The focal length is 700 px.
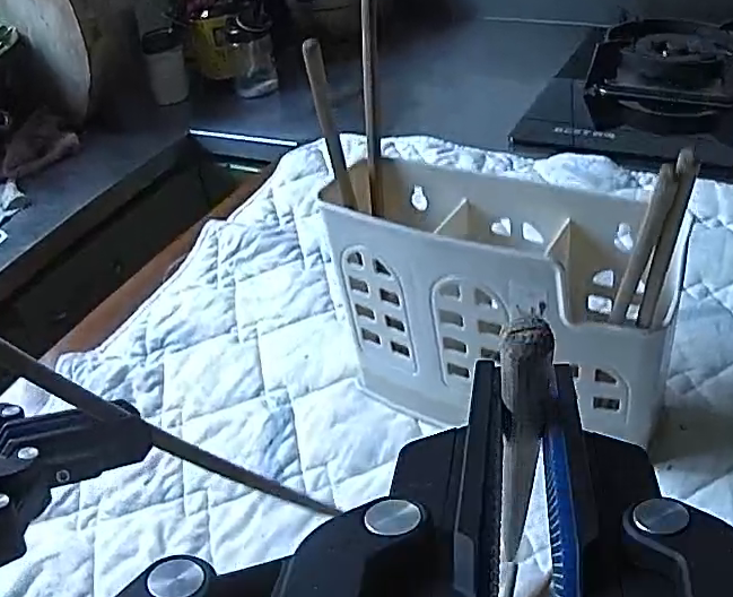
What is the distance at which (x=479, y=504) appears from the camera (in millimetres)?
85

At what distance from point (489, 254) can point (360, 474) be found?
16.3cm

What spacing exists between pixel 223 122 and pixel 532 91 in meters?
0.414

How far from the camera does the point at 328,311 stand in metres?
0.528

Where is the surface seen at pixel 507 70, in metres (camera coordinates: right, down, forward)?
(0.189, -0.312, 0.905)

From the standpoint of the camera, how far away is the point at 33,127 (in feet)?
3.072

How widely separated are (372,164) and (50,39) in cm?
73.1

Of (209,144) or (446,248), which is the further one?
(209,144)

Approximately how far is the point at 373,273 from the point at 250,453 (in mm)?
145

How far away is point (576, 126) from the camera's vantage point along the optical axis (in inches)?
28.96

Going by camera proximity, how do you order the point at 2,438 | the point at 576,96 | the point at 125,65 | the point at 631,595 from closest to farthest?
1. the point at 631,595
2. the point at 2,438
3. the point at 576,96
4. the point at 125,65

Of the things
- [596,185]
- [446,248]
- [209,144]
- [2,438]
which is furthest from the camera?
[209,144]

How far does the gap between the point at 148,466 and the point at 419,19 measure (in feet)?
3.138

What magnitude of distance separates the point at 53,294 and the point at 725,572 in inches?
32.36

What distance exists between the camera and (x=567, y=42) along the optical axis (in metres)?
0.964

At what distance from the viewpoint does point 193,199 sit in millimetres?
946

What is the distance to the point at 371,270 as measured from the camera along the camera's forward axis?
14.70 inches

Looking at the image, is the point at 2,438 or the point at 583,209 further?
the point at 583,209

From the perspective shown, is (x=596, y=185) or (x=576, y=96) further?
(x=576, y=96)

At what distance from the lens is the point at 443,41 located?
41.04 inches

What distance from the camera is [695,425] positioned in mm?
376

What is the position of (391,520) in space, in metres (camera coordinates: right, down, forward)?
(0.002, 0.027, 0.082)

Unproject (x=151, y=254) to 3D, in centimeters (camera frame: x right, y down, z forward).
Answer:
(-28.9, -5.1, 90.2)
